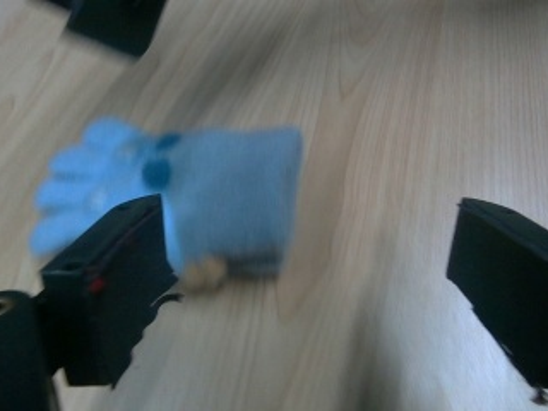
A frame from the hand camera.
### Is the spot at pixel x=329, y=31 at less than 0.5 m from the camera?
yes

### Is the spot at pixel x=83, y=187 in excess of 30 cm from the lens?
no

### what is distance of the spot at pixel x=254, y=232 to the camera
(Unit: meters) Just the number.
0.150

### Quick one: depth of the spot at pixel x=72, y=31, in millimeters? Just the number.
118

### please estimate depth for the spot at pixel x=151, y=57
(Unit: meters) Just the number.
0.255

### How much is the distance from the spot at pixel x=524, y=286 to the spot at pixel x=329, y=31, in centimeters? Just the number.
21.4

